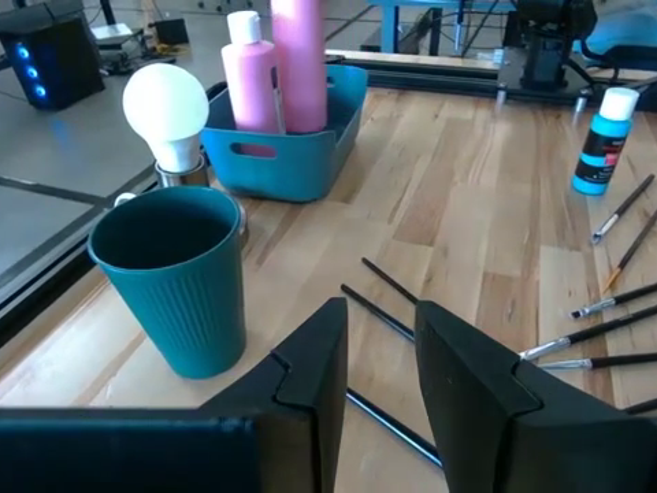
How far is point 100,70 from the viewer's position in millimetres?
3469

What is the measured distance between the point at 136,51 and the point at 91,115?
125.2 centimetres

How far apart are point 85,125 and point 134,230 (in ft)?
10.241

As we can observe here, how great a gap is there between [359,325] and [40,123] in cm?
338.8

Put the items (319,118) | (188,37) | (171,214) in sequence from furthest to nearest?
(188,37)
(319,118)
(171,214)

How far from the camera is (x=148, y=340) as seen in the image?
31.9 cm

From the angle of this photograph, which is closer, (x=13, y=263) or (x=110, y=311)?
(x=110, y=311)

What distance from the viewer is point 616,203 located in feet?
1.389

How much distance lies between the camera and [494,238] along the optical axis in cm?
39.0

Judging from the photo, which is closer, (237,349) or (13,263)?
(237,349)

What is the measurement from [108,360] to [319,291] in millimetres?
156

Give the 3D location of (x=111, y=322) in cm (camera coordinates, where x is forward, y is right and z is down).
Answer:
(33.5, -16.2, 5.7)

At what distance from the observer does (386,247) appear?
0.389 metres

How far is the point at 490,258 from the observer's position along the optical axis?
370 millimetres

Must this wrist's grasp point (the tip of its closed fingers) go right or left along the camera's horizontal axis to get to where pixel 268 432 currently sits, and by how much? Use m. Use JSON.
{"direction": "left", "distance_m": 0.019}

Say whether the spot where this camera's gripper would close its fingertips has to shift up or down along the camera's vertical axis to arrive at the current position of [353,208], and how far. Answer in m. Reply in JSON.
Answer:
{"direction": "up", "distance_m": 0.057}

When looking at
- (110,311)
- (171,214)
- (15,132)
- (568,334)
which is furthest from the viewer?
(15,132)

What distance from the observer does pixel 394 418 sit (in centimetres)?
25.7

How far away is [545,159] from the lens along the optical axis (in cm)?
50.0

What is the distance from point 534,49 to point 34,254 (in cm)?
197.6

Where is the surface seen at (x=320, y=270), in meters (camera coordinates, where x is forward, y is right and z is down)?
(0.370, -0.006, 0.020)

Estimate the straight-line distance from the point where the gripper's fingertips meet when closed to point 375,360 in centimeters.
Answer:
19.5

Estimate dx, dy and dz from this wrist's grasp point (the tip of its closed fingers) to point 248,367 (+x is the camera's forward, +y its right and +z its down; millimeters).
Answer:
(187, -67, 61)

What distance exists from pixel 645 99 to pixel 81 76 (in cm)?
368.1

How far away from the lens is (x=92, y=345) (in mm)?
318

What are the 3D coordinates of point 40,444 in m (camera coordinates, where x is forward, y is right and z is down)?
(0.035, -0.023, 0.016)
